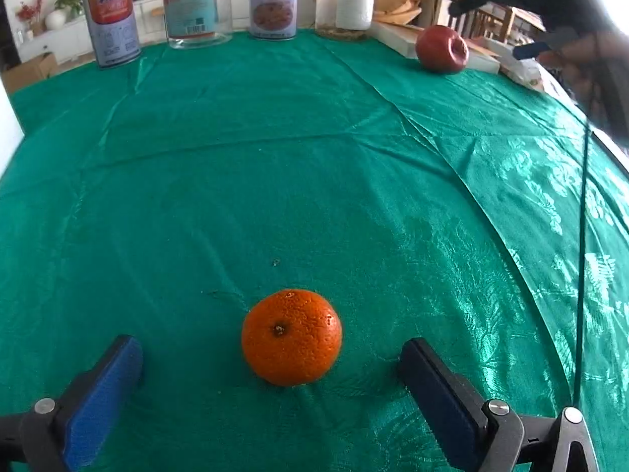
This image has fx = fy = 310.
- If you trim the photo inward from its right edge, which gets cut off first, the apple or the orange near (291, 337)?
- The apple
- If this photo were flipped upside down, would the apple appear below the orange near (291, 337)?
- Yes
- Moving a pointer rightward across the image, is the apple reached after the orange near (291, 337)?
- Yes
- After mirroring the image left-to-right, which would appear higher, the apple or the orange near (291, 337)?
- The apple
